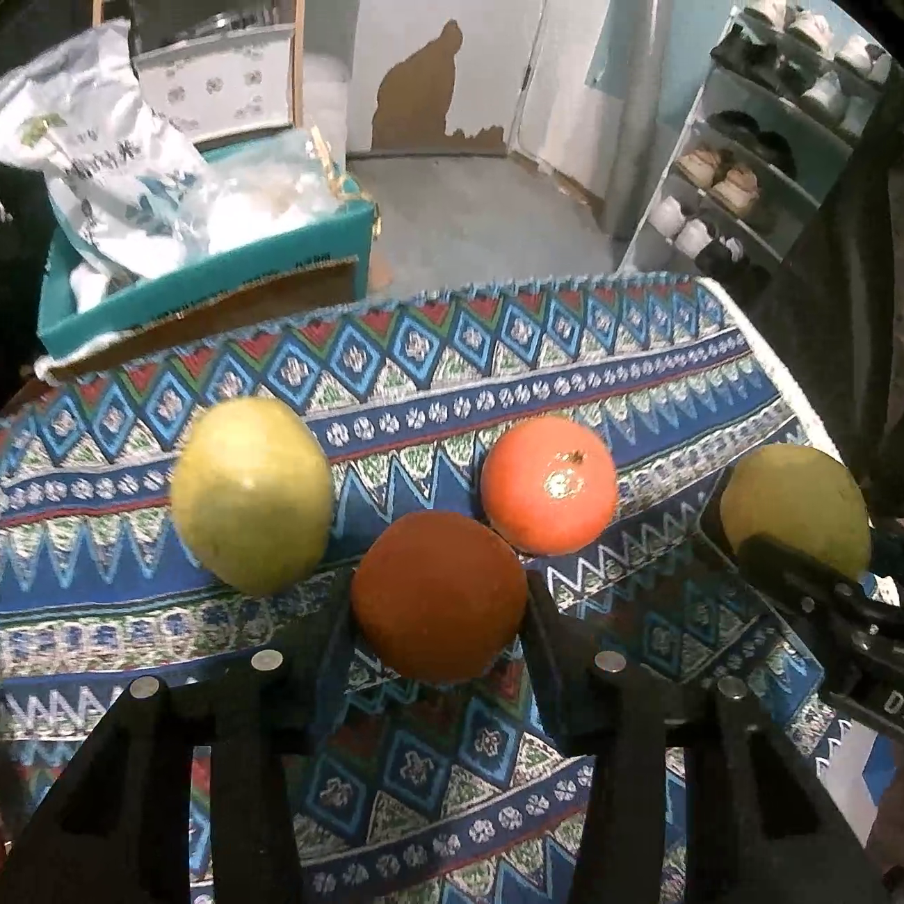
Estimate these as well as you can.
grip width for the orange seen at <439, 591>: 1.6 in.
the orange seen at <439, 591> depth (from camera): 3.6 in.
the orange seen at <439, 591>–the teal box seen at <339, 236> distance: 15.1 in.
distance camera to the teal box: 14.3 in.
